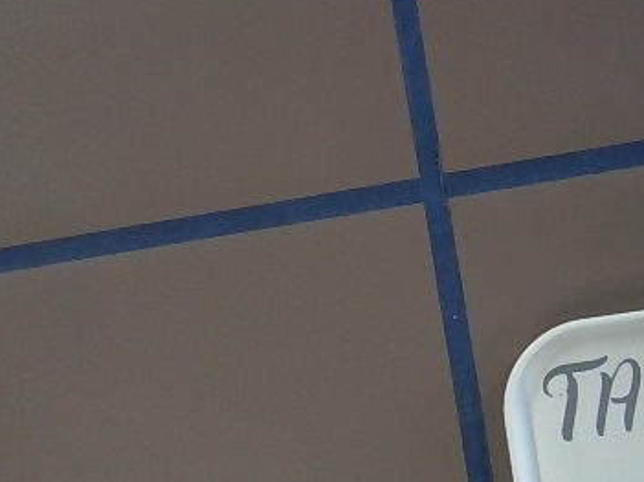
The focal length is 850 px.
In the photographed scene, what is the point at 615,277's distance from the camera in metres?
0.328

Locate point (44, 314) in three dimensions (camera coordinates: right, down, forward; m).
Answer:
(-0.112, 0.031, 0.364)

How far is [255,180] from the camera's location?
0.352 metres

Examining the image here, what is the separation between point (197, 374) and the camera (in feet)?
1.159

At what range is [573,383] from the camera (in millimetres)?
327

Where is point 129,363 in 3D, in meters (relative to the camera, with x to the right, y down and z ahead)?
(-0.078, 0.051, 0.358)

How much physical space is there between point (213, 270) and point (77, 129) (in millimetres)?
79

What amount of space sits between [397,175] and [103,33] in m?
0.131

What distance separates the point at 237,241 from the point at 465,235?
0.301ft

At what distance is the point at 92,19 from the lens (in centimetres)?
36.5

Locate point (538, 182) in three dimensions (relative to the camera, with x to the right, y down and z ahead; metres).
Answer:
(0.086, -0.024, 0.335)

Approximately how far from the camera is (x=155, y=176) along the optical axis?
1.177 ft

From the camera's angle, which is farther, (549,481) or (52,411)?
(52,411)

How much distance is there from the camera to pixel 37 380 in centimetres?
36.3

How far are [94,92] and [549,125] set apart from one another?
18.3 centimetres

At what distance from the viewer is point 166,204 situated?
0.358 m

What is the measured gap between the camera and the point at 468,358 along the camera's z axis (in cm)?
33.6

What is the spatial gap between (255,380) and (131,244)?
7.5 cm

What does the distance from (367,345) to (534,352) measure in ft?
0.221

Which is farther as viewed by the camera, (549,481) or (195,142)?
(195,142)
